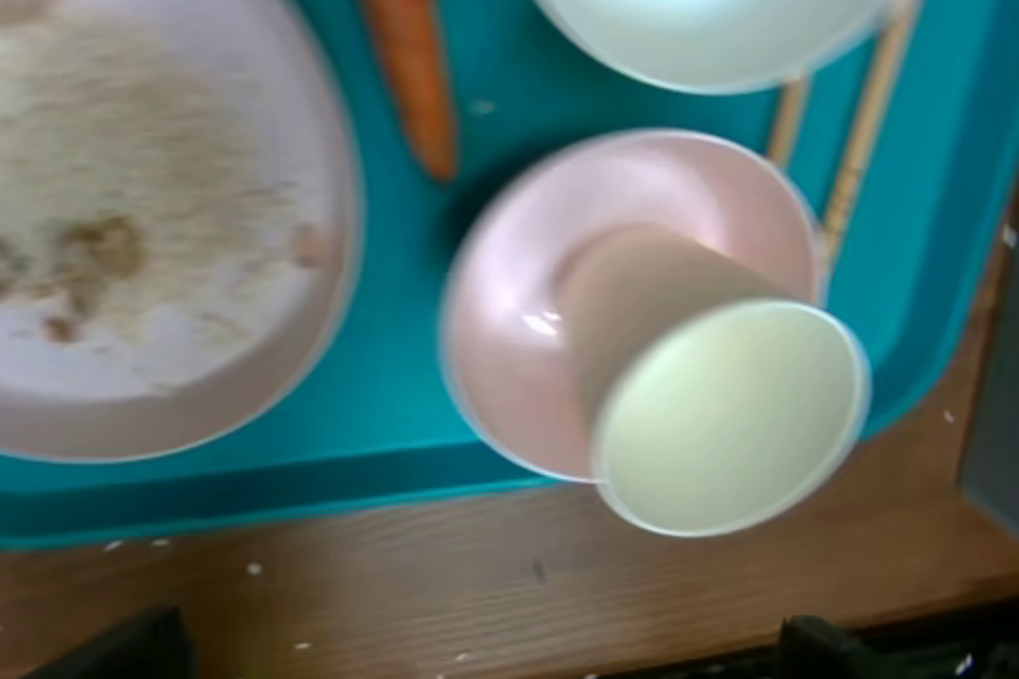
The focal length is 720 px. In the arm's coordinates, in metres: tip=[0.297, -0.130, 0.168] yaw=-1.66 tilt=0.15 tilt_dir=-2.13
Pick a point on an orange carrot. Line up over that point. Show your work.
Orange carrot: at (413, 80)
Going straight down, the gripper lands at: (417, 234)
Offset right in the picture ≈ 0.000 m
Offset up in the picture ≈ 0.051 m
Picture right, in the arm's axes = (cos(yaw), sin(yaw)) = (cos(-1.66), sin(-1.66)) = (-0.089, -0.996)
Picture up, in the arm's axes = (-sin(yaw), cos(yaw)) = (0.996, -0.089)
Move = offset right * picture right + offset up * picture up = 0.000 * (-0.089, -0.996) + 0.051 * (0.996, -0.089) = (0.051, -0.005) m
Target = tip + move = (0.297, -0.130) + (0.051, -0.005) = (0.348, -0.135) m
Length of the move = sqrt(0.051^2 + (-0.005)^2) = 0.051 m
Lined up to begin with (within 0.02 m)? 0.051 >= 0.02, so no
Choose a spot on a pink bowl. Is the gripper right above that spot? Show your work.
Pink bowl: at (517, 321)
Going straight down, the gripper lands at: (417, 234)
Offset right in the picture ≈ 0.034 m
Offset up in the picture ≈ -0.029 m
Picture right, in the arm's axes = (cos(yaw), sin(yaw)) = (cos(-1.66), sin(-1.66)) = (-0.089, -0.996)
Picture up, in the arm's axes = (-sin(yaw), cos(yaw)) = (0.996, -0.089)
Move = offset right * picture right + offset up * picture up = 0.034 * (-0.089, -0.996) + (-0.029) * (0.996, -0.089) = (-0.032, -0.031) m
Target = tip + move = (0.297, -0.130) + (-0.032, -0.031) = (0.265, -0.161) m
Length of the move = sqrt((-0.032)^2 + (-0.031)^2) = 0.045 m
Lined up (within 0.02 m)? 0.045 >= 0.02, so no
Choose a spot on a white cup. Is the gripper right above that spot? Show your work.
White cup: at (728, 414)
Going straight down, the gripper lands at: (417, 234)
Offset right in the picture ≈ 0.078 m
Offset up in the picture ≈ -0.024 m
Picture right, in the arm's axes = (cos(yaw), sin(yaw)) = (cos(-1.66), sin(-1.66)) = (-0.089, -0.996)
Picture up, in the arm's axes = (-sin(yaw), cos(yaw)) = (0.996, -0.089)
Move = offset right * picture right + offset up * picture up = 0.078 * (-0.089, -0.996) + (-0.024) * (0.996, -0.089) = (-0.031, -0.076) m
Target = tip + move = (0.297, -0.130) + (-0.031, -0.076) = (0.266, -0.206) m
Length of the move = sqrt((-0.031)^2 + (-0.076)^2) = 0.082 m
Lined up (within 0.02 m)? 0.082 >= 0.02, so no
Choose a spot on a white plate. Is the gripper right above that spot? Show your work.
White plate: at (128, 405)
Going straight down, the gripper lands at: (417, 234)
Offset right in the picture ≈ -0.106 m
Offset up in the picture ≈ -0.059 m
Picture right, in the arm's axes = (cos(yaw), sin(yaw)) = (cos(-1.66), sin(-1.66)) = (-0.089, -0.996)
Picture up, in the arm's axes = (-sin(yaw), cos(yaw)) = (0.996, -0.089)
Move = offset right * picture right + offset up * picture up = -0.106 * (-0.089, -0.996) + (-0.059) * (0.996, -0.089) = (-0.049, 0.111) m
Target = tip + move = (0.297, -0.130) + (-0.049, 0.111) = (0.248, -0.019) m
Length of the move = sqrt((-0.049)^2 + 0.111^2) = 0.121 m
Lined up (within 0.02 m)? 0.121 >= 0.02, so no
